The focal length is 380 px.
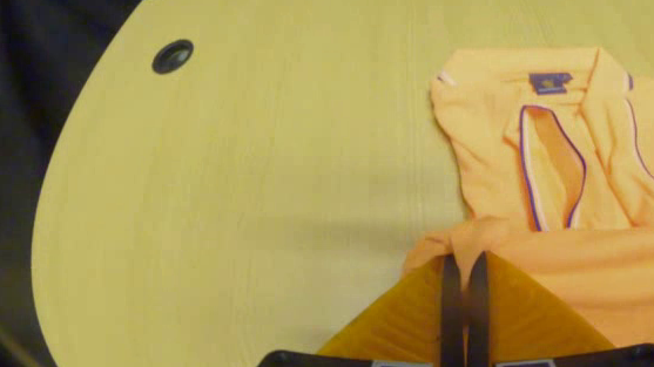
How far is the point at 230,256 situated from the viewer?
0.299 m

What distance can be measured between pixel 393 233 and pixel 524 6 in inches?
13.60

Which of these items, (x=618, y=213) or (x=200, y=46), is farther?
(x=200, y=46)

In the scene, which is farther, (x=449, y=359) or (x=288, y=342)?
(x=288, y=342)

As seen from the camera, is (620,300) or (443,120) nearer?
(620,300)

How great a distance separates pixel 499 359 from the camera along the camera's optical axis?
0.080m

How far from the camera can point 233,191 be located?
1.067 ft

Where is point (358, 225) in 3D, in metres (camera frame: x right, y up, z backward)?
(0.022, -0.036, -0.285)

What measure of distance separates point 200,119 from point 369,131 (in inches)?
7.07

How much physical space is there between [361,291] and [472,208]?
0.106 metres

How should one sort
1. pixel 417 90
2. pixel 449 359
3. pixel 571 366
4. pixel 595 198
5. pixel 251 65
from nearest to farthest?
pixel 571 366, pixel 449 359, pixel 595 198, pixel 417 90, pixel 251 65

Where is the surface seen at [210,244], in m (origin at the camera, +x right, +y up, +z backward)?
(-0.101, -0.061, -0.307)

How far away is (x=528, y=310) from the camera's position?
0.324 feet

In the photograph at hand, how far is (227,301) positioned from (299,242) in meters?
0.085

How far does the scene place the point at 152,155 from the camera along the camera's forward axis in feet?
1.201

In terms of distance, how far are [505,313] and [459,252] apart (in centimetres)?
4.8

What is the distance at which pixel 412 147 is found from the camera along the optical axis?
304 mm

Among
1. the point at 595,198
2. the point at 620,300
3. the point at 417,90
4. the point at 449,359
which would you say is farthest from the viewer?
the point at 417,90

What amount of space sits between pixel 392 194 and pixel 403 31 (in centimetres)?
21.7

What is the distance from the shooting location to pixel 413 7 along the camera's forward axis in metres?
0.391

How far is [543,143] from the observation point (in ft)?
0.832

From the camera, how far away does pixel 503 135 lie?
269 millimetres

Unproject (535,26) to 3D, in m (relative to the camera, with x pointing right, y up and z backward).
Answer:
(0.229, 0.199, -0.337)
